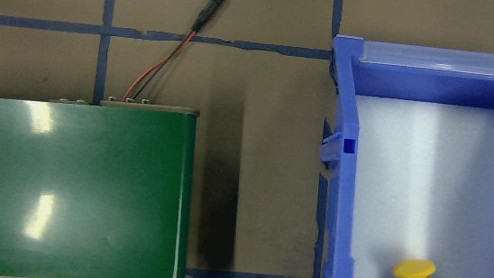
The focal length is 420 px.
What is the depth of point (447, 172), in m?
0.415
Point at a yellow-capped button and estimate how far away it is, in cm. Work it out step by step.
Position in the image: (411, 271)
Endpoints: (393, 271), (434, 271)
Apparent size = 434 − 393 = 41 px
True size ≈ 3.7 cm
Distance = focal length × true size ÷ apparent size = 420 × 3.7 ÷ 41 = 37.9 cm
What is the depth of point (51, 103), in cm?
35.8
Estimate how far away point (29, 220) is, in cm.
35.5
